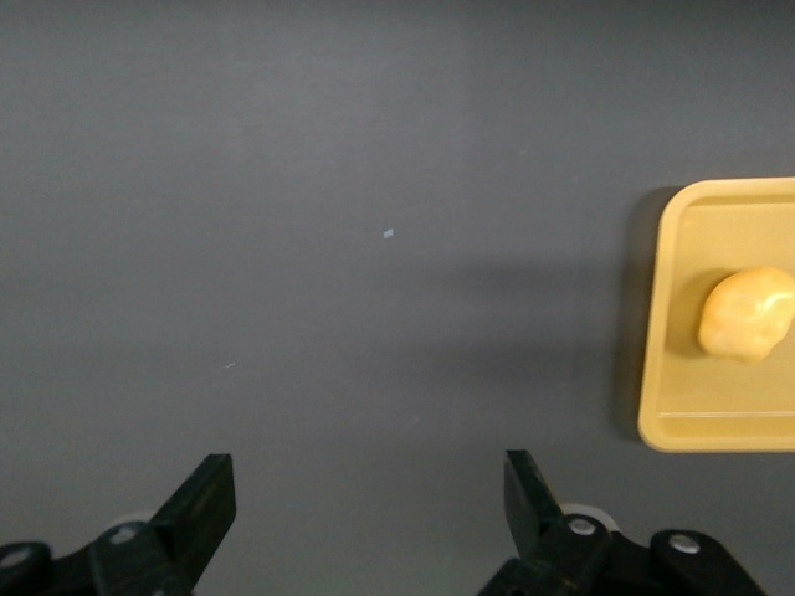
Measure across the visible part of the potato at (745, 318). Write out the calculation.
Physical size ~ 8.2 cm
Edge pixels: (745, 270), (745, 361)
Size in pixels = 361 - 270 = 91 px
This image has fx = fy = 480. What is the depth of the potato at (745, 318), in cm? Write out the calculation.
Distance = focal length * physical size / size in pixels = 480 * 8.2 / 91 = 43.3 cm
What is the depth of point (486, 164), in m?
0.44
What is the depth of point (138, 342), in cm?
50.6
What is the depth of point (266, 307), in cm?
48.7
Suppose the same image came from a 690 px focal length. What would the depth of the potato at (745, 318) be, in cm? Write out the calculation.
Distance = focal length * physical size / size in pixels = 690 * 8.2 / 91 = 62.2 cm
